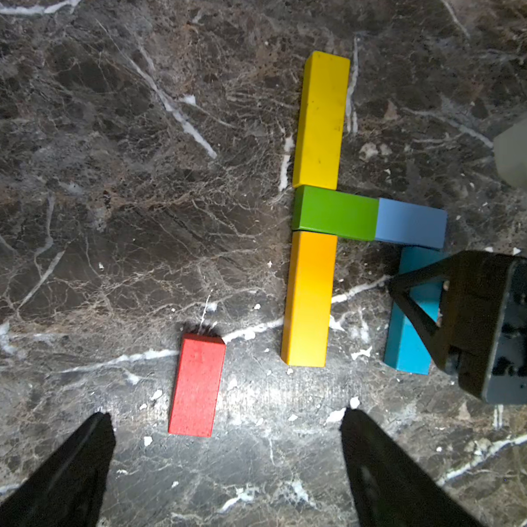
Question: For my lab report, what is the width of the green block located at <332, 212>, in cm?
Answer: 2.9cm

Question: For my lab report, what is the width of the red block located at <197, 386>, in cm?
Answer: 3.1cm

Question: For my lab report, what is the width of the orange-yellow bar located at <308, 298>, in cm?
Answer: 3.3cm

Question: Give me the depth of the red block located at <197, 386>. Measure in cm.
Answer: 20.0cm

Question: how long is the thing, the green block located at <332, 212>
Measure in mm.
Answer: 64mm

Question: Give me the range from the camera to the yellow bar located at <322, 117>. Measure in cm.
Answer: 21.3cm

